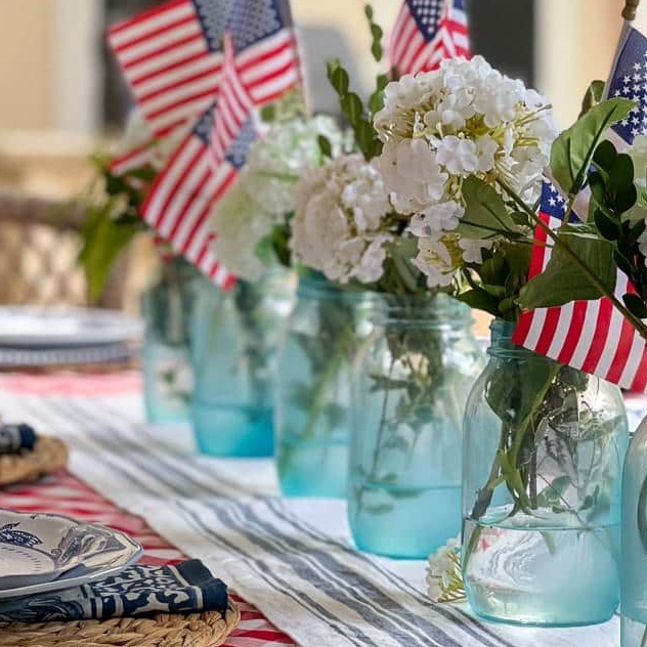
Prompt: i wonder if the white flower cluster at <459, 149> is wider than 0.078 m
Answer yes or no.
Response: yes

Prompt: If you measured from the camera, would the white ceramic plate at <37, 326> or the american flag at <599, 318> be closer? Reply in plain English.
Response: The american flag, it seems.

